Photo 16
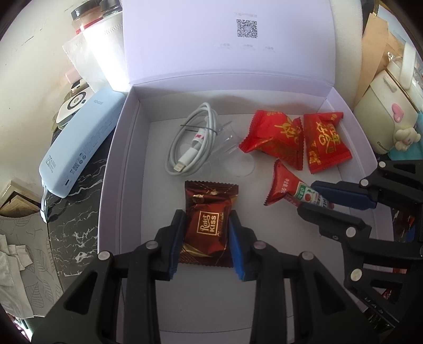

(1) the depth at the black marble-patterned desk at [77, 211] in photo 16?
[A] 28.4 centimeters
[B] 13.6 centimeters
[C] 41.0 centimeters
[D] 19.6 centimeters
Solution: [B] 13.6 centimeters
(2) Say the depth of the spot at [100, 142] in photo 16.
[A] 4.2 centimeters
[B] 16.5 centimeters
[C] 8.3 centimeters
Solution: [B] 16.5 centimeters
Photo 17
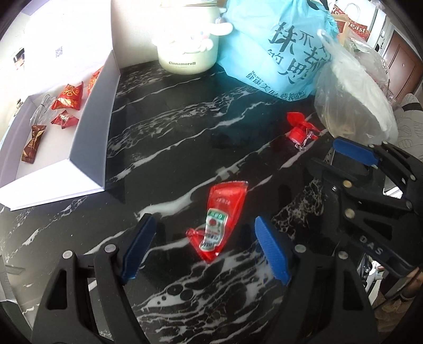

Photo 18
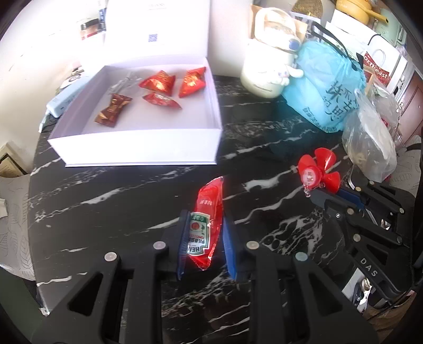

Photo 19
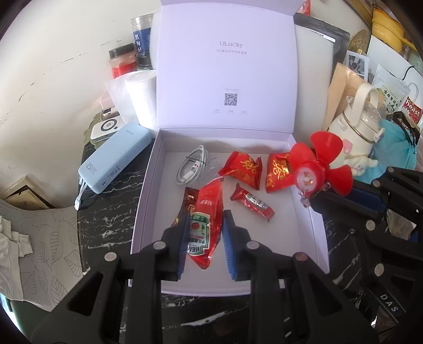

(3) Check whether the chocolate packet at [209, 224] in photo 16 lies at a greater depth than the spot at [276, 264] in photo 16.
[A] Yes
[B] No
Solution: [A] Yes
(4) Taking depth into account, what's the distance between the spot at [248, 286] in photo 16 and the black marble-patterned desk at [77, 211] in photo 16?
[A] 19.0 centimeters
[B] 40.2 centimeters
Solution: [A] 19.0 centimeters
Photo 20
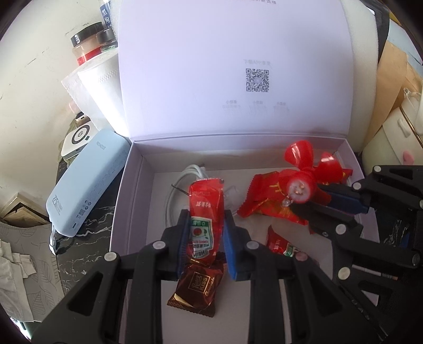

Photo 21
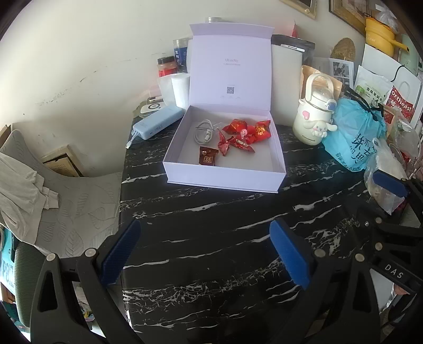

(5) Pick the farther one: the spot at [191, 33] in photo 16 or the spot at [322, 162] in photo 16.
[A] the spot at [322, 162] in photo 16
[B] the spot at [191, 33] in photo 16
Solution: [A] the spot at [322, 162] in photo 16
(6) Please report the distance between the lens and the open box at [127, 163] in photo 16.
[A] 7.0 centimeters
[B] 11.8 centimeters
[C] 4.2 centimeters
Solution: [B] 11.8 centimeters
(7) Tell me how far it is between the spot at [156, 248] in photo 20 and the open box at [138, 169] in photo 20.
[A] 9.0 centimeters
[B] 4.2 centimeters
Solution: [A] 9.0 centimeters
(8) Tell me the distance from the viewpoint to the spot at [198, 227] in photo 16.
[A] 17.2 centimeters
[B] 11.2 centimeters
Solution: [B] 11.2 centimeters
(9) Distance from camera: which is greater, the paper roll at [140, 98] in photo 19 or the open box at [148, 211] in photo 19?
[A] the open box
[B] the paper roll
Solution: [B] the paper roll
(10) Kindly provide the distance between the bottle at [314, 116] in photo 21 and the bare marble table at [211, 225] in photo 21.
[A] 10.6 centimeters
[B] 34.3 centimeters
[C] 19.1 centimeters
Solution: [B] 34.3 centimeters
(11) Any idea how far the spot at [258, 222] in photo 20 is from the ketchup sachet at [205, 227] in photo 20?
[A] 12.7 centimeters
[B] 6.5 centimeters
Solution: [B] 6.5 centimeters
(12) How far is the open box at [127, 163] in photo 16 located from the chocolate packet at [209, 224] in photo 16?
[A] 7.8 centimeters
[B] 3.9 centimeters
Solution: [A] 7.8 centimeters
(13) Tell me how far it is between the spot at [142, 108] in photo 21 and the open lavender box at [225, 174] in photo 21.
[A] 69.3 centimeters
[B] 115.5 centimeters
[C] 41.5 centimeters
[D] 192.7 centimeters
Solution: [C] 41.5 centimeters
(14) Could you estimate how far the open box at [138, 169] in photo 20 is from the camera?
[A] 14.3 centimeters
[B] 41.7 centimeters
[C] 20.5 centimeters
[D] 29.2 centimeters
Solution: [A] 14.3 centimeters
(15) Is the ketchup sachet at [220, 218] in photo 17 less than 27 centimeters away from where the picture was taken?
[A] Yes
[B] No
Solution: [A] Yes
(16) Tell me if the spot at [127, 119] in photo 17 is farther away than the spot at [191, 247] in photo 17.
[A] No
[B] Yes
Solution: [B] Yes
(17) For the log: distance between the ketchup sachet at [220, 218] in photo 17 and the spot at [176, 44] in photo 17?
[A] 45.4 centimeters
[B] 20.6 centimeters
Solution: [B] 20.6 centimeters
